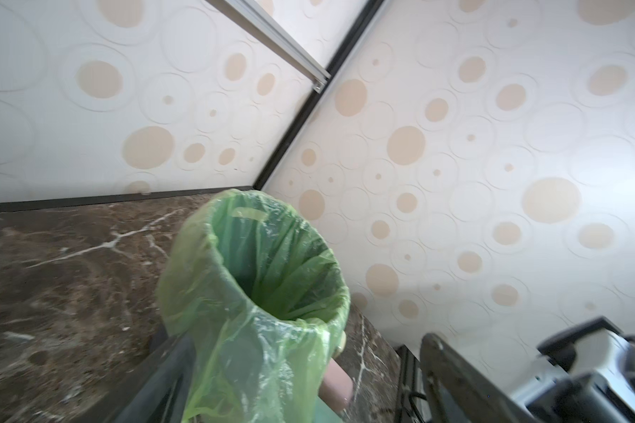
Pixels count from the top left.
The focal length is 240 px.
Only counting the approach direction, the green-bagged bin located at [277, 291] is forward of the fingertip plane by 22.8 cm.
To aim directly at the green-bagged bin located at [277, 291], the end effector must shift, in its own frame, down.
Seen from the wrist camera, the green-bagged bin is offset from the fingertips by 4.4 cm to the left.
